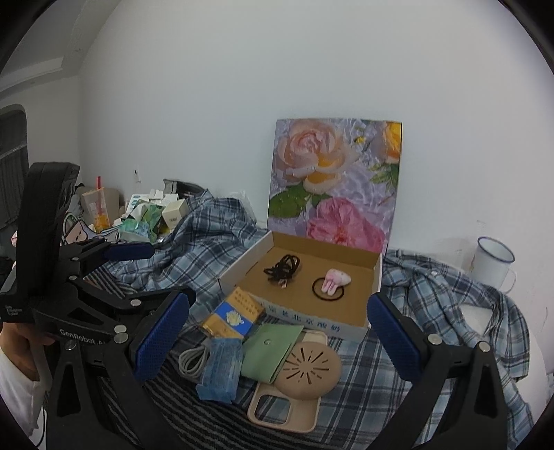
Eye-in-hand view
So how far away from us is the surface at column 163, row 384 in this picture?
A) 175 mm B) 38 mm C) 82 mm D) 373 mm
A
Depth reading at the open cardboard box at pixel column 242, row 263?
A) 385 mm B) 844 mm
A
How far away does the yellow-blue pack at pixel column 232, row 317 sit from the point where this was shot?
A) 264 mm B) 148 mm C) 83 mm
A
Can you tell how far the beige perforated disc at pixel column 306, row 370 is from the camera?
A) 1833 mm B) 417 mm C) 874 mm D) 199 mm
D
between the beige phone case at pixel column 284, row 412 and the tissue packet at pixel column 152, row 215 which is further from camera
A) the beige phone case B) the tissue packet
B
